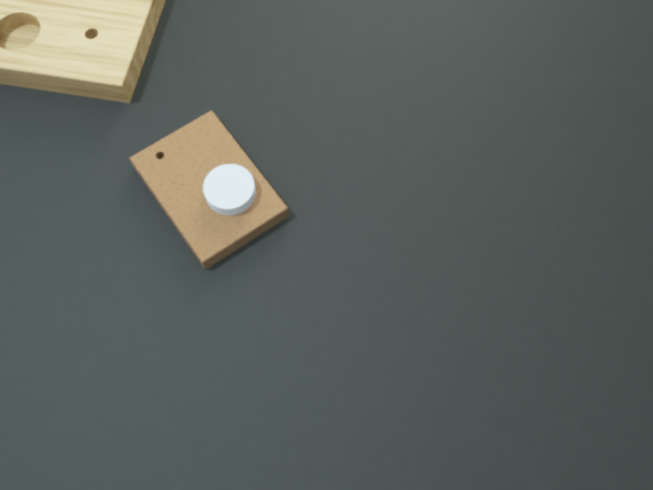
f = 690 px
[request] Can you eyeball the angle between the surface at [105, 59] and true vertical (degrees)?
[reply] Approximately 90 degrees
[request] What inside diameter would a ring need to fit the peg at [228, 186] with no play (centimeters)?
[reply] Approximately 3 centimetres
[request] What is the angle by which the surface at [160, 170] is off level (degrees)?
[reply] Approximately 0 degrees
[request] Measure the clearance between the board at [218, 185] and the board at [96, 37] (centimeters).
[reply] Approximately 4 centimetres
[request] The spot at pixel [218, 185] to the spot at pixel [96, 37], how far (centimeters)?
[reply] Approximately 13 centimetres
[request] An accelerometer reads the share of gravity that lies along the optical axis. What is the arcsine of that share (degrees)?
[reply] Approximately 66 degrees
